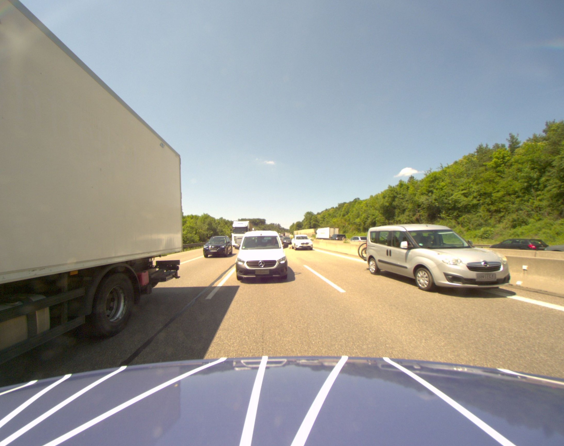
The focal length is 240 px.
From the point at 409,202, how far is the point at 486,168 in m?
15.7

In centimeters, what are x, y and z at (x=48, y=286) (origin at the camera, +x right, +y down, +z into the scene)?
(-265, 71, 244)

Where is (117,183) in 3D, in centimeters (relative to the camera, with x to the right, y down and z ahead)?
(-274, -64, 376)

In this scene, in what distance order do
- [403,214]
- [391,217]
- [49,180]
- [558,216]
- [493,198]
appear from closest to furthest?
[49,180]
[558,216]
[493,198]
[403,214]
[391,217]

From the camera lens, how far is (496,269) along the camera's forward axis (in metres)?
5.72

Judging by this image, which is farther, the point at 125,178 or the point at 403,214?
the point at 403,214

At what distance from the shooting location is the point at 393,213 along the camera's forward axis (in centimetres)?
7162

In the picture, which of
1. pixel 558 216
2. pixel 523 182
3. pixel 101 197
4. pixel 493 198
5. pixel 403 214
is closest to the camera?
pixel 101 197

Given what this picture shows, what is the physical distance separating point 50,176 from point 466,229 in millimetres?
51382

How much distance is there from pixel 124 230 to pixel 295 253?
19.1 m

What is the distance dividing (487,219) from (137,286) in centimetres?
5033

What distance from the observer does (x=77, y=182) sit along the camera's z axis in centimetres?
293

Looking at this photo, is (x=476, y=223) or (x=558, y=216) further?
(x=476, y=223)

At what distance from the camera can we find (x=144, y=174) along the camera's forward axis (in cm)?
473

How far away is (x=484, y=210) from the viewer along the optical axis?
39.0 metres

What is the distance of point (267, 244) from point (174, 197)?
5019mm

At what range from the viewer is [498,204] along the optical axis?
37.3 metres

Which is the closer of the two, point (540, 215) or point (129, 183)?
point (129, 183)

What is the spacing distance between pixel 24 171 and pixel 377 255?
350 inches

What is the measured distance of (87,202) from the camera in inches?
121

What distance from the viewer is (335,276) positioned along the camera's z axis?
962 cm

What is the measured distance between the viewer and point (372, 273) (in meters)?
9.07

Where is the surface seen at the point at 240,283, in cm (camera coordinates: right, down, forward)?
(-148, 213, 808)
